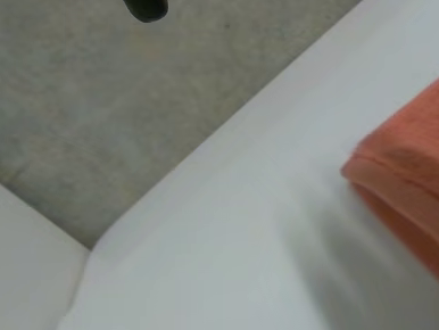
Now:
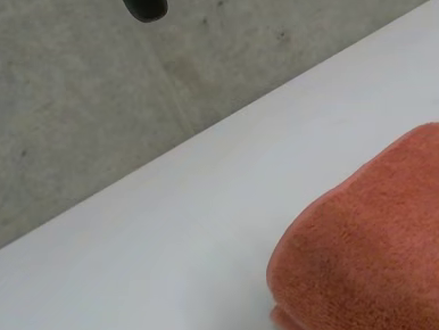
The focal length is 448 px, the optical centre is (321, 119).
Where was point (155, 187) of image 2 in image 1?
[361, 28]
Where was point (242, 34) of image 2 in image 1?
out of view
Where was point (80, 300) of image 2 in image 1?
[339, 113]
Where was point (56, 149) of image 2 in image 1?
[254, 18]
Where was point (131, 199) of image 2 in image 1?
[340, 44]
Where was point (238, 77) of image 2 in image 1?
out of view
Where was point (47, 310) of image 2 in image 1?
[306, 130]
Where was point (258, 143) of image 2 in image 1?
out of view
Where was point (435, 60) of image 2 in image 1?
out of view
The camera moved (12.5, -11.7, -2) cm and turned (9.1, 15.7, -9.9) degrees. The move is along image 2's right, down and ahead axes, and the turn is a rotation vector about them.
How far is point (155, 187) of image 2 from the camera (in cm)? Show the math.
Match in image 1: (361, 28)
Lens distortion: small
Without the rotation = (361, 28) rotated by (-9.1, -15.7, 9.9) degrees = (247, 97)
Parallax in x = 247 − 155 = 92 px
Pixels from centre = 247 − 321 = -74 px
Depth = (focal length × move right − pixels from centre × move ahead) / parallax = (448 × 12.5 − (-74) × (-2)) / 92 = (5600 − 148) / 92 = 5452 / 92 = 59.3 cm
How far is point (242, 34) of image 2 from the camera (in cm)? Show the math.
Match in image 1: out of view, so can't triangulate
Estimated depth ≈ 73.3 cm
